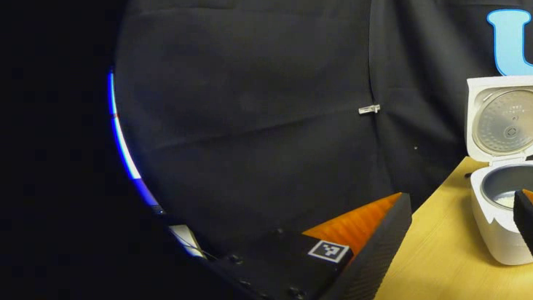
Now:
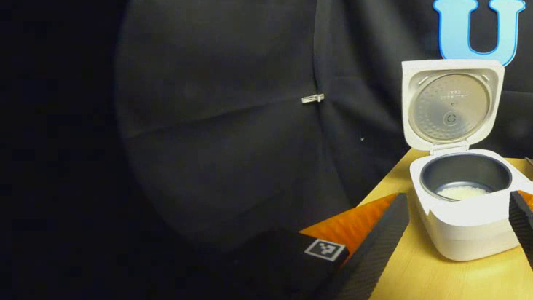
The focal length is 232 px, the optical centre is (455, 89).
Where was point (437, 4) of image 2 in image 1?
[490, 17]
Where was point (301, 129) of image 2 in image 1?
[357, 139]
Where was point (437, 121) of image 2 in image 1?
[498, 134]
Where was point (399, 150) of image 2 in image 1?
[453, 159]
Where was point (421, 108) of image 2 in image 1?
[484, 122]
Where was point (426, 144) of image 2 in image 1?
[486, 156]
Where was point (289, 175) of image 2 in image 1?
[342, 182]
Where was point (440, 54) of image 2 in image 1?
[496, 67]
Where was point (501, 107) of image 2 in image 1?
out of view
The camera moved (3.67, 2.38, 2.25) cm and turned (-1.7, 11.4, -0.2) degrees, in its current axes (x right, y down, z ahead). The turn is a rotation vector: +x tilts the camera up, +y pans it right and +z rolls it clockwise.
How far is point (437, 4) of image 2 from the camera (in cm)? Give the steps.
In image 1: (490, 17)
Lens distortion: too large to triangulate
Depth by eye: about 79.6 cm
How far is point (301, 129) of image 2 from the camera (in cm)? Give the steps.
In image 1: (357, 139)
Lens distortion: too large to triangulate
Depth by eye: about 75.5 cm
